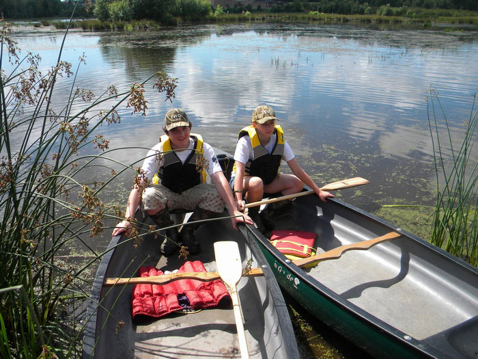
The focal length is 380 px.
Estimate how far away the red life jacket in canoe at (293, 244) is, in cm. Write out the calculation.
Edge pixels: (269, 240), (314, 243)
Real size ≈ 35.8 cm
Apparent size = √((314 - 269)² + (243 - 240)²) = 45 px
Depth = focal length × real size / apparent size = 380 × 35.8 / 45 = 302.3 cm
